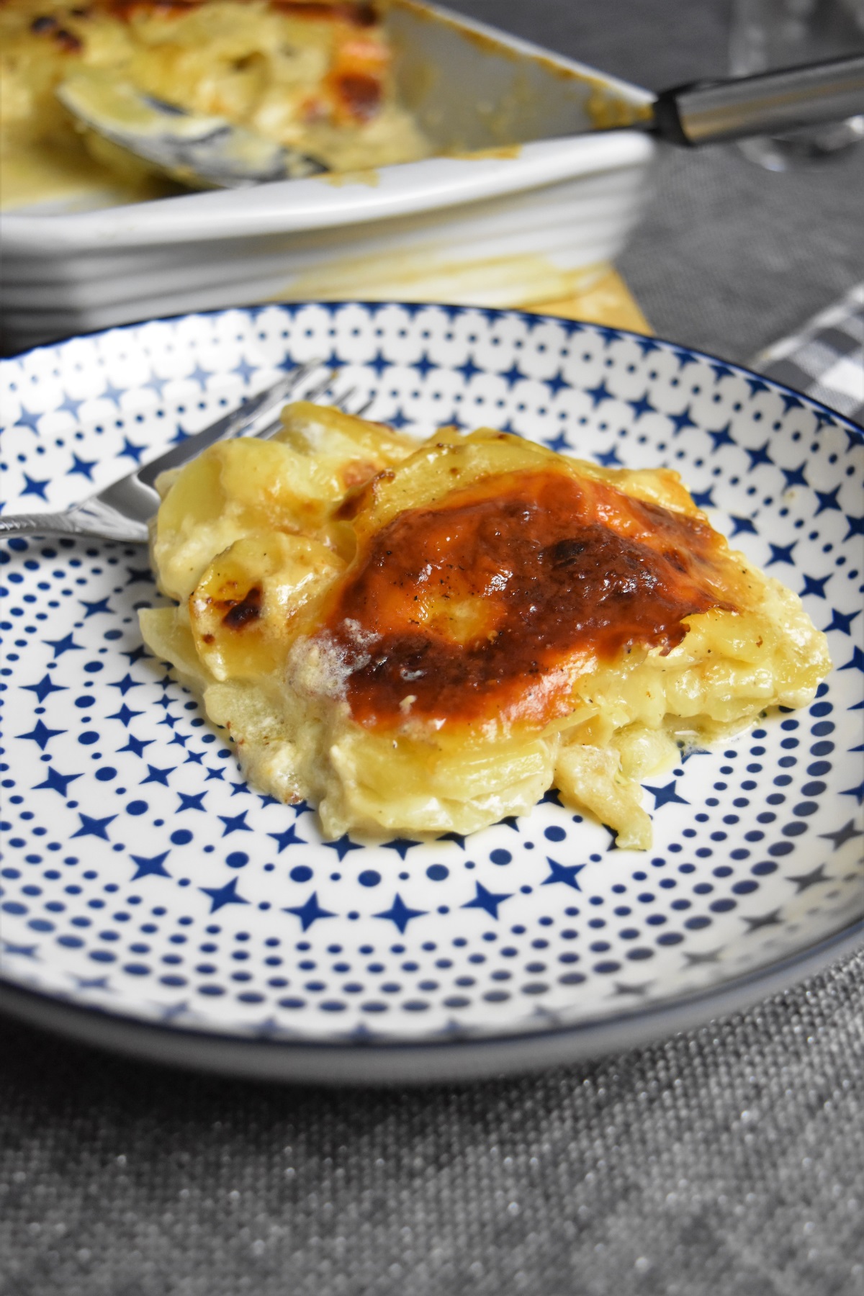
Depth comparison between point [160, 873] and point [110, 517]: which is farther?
point [110, 517]
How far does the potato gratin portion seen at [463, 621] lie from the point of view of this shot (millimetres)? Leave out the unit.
364
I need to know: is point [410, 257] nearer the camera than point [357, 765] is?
Nope
